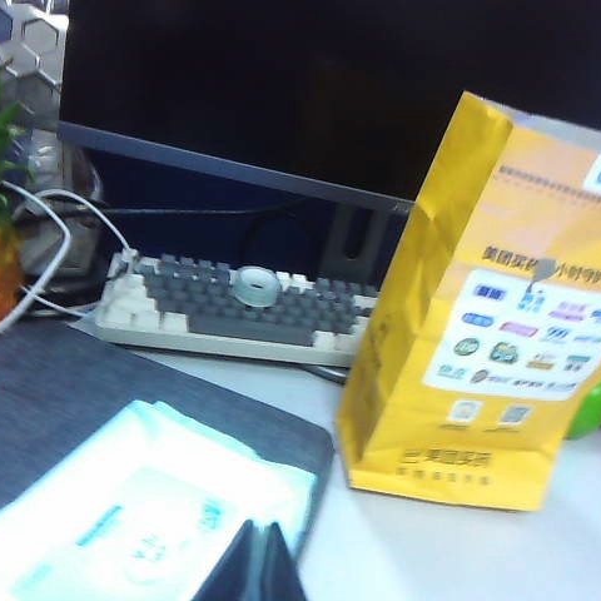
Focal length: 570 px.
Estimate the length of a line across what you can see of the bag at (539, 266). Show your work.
True span ~ 27.9 cm
Endpoints: (448, 503), (593, 130)
Span in pixels = sqrt((593 - 448)**2 + (503 - 130)**2) = 400 px
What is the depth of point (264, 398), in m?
0.488
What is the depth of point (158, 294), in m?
0.525
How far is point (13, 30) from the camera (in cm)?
43.4
